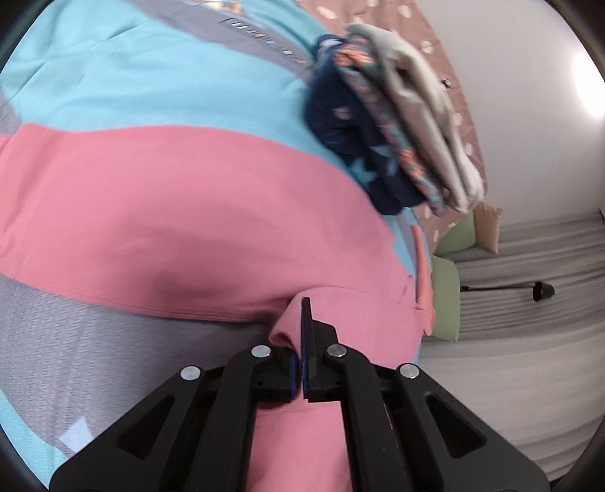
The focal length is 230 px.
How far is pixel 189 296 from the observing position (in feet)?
0.38

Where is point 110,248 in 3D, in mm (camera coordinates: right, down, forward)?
(-104, 1, 96)

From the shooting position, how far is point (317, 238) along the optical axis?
0.19 meters

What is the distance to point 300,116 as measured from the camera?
21.8 centimetres

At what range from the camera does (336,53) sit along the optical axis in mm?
140

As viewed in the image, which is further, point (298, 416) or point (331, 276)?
point (331, 276)

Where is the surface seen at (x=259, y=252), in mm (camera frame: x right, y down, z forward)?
(-25, 4, 146)

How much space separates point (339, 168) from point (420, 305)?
0.38 m

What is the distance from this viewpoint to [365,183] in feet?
0.86

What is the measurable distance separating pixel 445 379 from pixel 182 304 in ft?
5.11

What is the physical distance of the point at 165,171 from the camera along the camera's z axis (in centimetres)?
12.5

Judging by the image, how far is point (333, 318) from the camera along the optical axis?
18.4 cm

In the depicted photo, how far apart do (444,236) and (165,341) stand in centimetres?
154.1

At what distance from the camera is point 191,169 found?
0.438ft

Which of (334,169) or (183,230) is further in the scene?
(334,169)

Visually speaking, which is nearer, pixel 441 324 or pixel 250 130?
pixel 250 130

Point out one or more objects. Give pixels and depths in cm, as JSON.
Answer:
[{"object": "patterned bed cover", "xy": [151, 75], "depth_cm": 14.2}, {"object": "pink garment", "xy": [181, 212], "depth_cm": 12.4}]

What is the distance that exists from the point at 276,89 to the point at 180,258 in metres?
0.20
